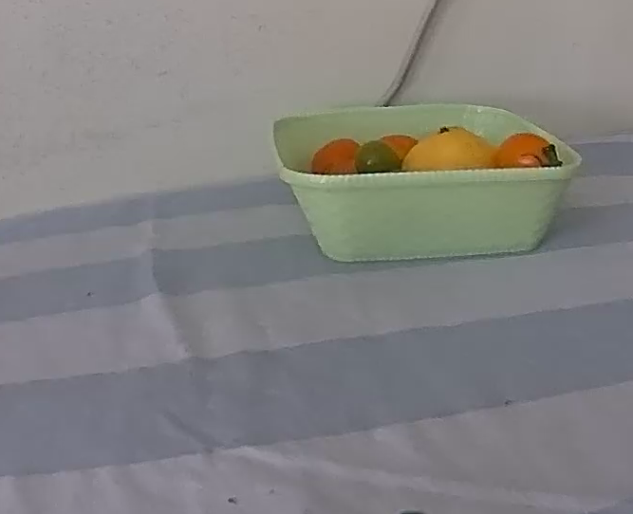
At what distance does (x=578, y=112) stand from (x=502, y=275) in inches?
11.73

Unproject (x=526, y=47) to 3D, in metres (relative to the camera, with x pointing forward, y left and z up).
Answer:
(0.555, -0.178, 0.175)

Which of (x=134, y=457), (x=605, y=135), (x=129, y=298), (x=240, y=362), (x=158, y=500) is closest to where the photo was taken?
(x=158, y=500)

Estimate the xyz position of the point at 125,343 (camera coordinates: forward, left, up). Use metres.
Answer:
(0.319, 0.089, -0.040)

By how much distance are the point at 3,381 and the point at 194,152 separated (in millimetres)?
270

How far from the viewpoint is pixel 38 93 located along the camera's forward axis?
471mm

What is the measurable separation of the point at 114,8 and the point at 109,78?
5.2 cm

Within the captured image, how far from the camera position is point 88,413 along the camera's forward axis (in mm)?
271

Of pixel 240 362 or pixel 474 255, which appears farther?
pixel 474 255

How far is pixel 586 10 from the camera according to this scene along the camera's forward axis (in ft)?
1.815

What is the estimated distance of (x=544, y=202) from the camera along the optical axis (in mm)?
372

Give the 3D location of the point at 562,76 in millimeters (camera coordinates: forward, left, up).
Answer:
(573, -216, 159)

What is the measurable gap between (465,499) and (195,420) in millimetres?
109

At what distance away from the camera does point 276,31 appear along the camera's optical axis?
0.500 meters

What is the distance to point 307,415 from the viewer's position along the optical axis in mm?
270

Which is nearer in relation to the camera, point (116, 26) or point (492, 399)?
point (492, 399)

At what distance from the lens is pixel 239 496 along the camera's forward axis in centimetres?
23.1

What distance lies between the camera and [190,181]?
1.736 ft

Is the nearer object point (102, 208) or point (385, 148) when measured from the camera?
point (385, 148)

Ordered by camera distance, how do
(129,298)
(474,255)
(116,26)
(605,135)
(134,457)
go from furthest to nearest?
1. (605,135)
2. (116,26)
3. (474,255)
4. (129,298)
5. (134,457)

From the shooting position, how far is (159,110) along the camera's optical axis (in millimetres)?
502

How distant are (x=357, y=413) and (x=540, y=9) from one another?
419 mm

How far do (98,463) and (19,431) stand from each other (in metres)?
0.042
